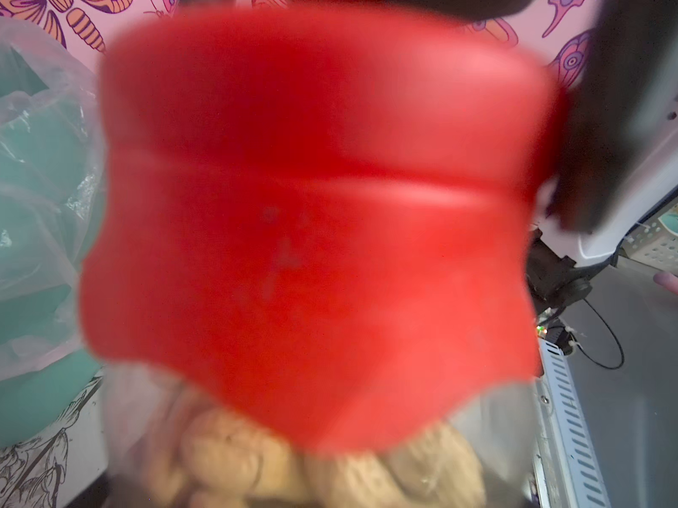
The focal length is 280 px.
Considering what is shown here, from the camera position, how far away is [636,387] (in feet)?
1.589

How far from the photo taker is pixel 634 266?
27.93 inches

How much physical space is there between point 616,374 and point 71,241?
2.276 feet

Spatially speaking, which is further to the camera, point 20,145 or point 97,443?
point 97,443

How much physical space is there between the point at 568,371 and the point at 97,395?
621mm

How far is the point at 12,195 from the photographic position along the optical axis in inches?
5.04

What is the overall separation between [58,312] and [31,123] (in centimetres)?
12.1

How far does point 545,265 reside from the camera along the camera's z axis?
40.3 centimetres

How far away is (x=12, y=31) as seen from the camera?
18.3 cm

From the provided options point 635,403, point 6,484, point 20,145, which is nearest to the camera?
point 20,145

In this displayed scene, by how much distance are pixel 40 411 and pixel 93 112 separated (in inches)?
9.81

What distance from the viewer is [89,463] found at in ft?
0.794

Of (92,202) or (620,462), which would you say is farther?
(620,462)

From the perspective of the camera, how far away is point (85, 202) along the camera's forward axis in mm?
175

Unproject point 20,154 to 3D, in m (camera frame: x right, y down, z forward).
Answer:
(-0.173, -0.051, 0.133)

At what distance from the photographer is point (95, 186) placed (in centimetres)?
18.1

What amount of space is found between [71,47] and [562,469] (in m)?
0.875

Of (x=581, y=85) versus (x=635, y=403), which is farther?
(x=635, y=403)

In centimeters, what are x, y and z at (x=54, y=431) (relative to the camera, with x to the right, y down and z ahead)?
(-27.7, 16.2, 24.6)

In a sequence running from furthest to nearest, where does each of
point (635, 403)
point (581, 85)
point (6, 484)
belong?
point (635, 403)
point (6, 484)
point (581, 85)

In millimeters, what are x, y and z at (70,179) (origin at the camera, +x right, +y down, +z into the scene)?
(-173, -45, 162)

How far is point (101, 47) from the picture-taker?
44.1 centimetres

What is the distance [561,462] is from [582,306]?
295 millimetres
